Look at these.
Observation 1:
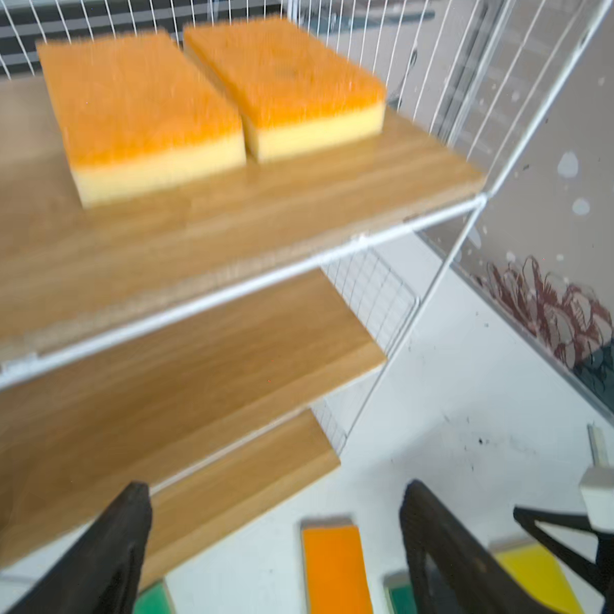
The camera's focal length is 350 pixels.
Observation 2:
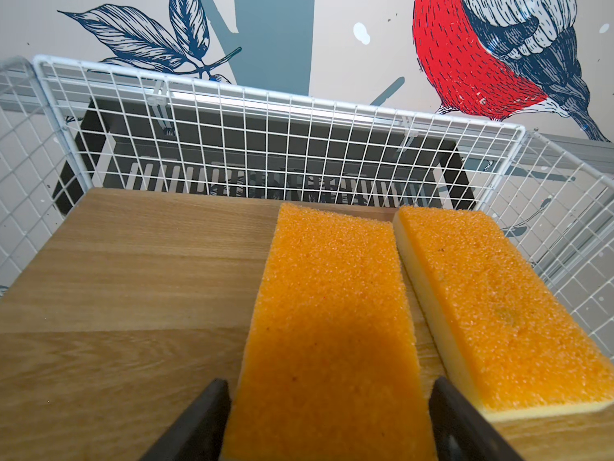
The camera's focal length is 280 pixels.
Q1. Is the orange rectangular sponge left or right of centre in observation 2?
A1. right

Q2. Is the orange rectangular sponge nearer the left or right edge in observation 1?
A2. left

